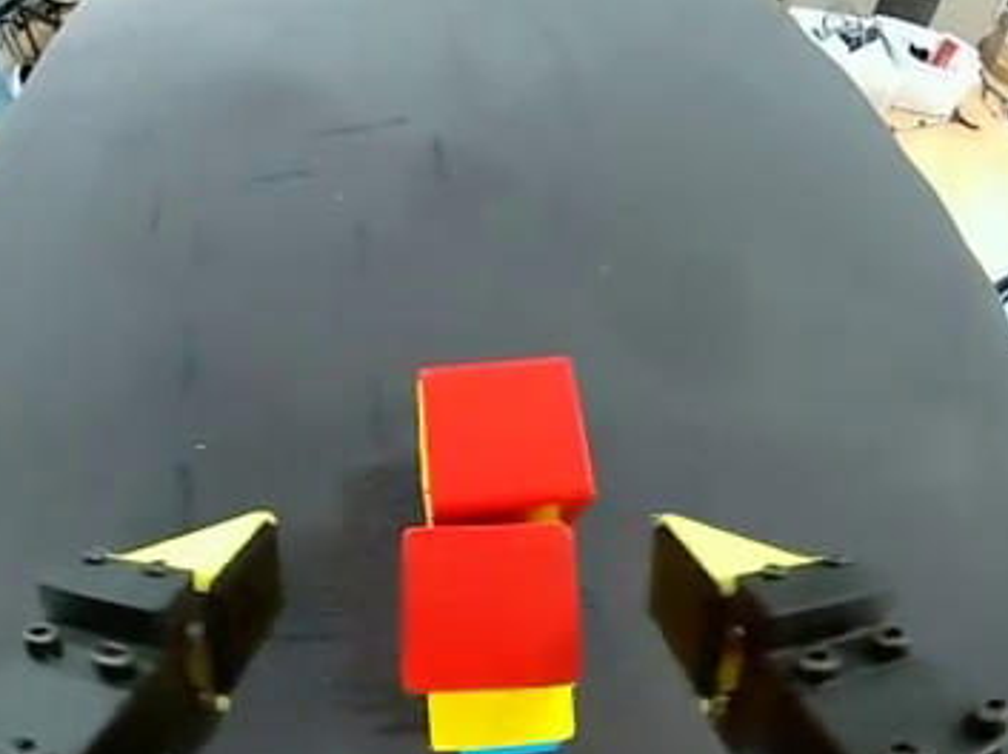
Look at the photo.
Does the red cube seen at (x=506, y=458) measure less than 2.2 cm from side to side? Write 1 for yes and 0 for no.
0
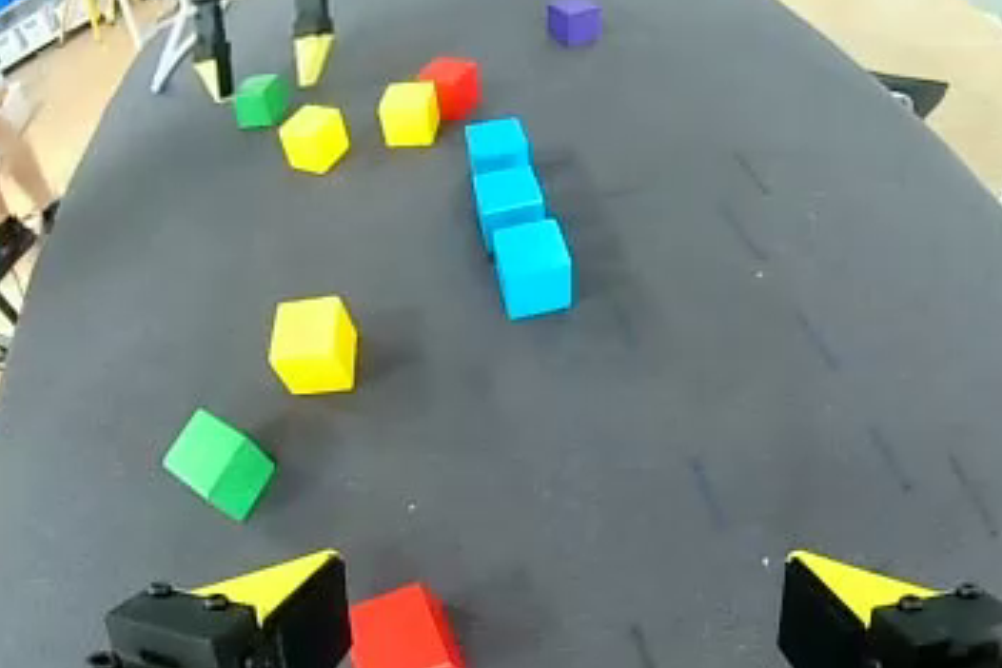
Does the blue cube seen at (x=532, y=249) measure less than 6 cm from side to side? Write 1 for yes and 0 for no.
1
